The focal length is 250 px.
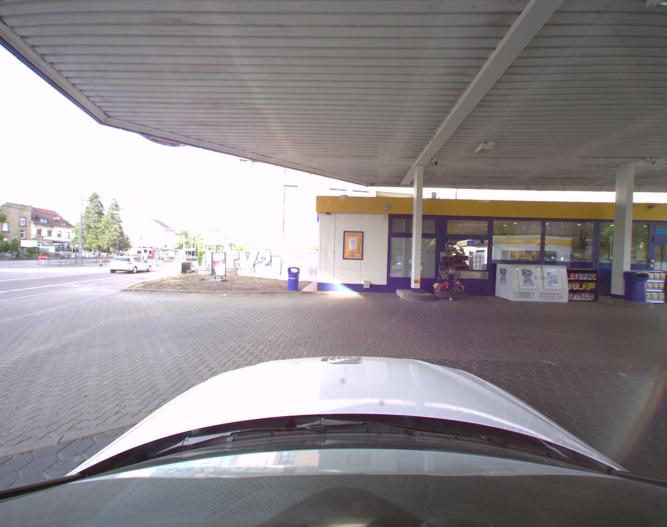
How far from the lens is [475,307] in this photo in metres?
7.14

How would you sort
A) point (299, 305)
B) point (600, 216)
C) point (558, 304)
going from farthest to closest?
point (600, 216)
point (558, 304)
point (299, 305)

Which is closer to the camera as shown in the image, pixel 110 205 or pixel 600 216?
pixel 600 216

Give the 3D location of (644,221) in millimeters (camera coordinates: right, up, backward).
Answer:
(11069, 1437, -9013)

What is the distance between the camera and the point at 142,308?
295 inches

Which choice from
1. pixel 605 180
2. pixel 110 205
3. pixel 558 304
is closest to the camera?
pixel 558 304

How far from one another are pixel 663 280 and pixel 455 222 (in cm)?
681

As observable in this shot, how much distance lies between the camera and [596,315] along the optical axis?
665 centimetres

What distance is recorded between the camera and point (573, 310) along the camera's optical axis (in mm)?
7144

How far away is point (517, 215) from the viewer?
906 cm

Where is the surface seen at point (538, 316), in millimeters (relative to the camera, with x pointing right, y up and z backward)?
(5130, -1376, -6398)

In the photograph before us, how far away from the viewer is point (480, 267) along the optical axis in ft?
30.6

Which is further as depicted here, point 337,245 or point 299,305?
point 337,245

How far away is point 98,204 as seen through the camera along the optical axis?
64852 mm

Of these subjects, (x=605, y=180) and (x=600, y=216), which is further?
(x=605, y=180)

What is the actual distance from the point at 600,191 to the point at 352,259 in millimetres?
10977

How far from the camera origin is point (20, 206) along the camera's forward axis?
196 ft

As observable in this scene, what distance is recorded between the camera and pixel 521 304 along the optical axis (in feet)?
25.4

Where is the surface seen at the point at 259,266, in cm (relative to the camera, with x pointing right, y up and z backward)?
(-540, -28, -1717)

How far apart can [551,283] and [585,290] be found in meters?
1.89

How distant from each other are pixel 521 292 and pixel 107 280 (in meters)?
22.6

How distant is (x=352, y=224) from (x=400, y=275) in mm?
2631

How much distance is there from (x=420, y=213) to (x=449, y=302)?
9.81ft
